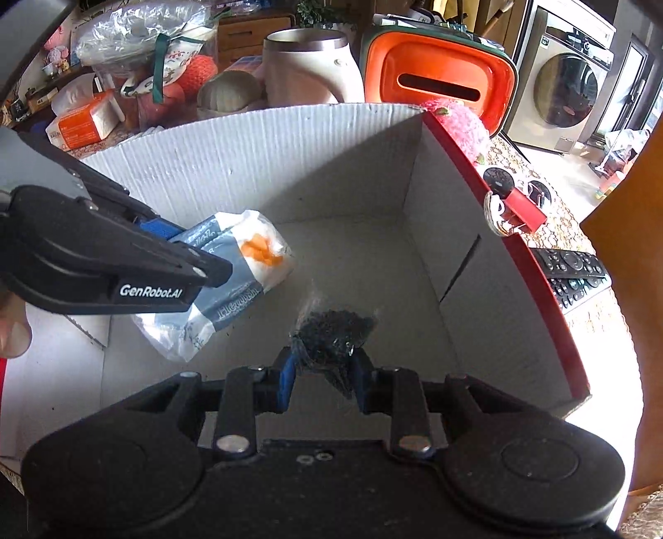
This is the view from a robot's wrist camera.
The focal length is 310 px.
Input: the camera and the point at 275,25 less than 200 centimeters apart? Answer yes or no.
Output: yes
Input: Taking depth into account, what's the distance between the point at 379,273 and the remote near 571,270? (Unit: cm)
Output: 18.1
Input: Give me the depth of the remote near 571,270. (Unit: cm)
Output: 21.3
